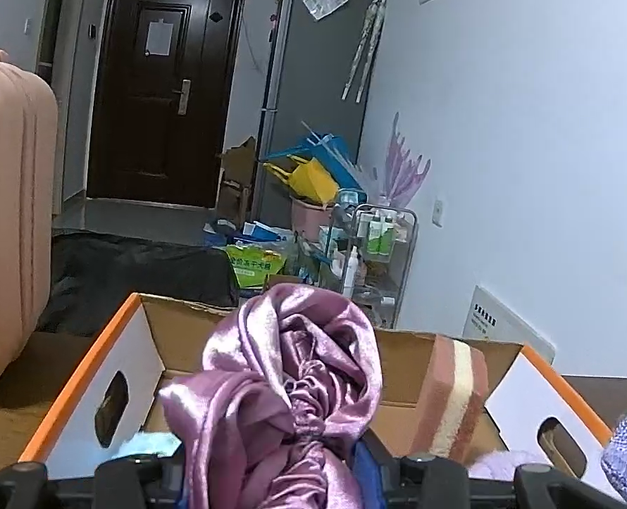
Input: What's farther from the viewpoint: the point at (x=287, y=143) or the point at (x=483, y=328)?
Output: point at (x=287, y=143)
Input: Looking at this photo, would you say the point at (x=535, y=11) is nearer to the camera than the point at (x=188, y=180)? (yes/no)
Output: Yes
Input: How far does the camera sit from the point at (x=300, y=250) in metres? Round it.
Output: 2.6
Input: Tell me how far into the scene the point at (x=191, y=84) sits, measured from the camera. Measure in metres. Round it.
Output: 4.4
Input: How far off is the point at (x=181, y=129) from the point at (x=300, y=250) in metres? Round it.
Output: 2.4
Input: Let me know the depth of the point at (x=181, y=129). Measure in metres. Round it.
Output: 4.5
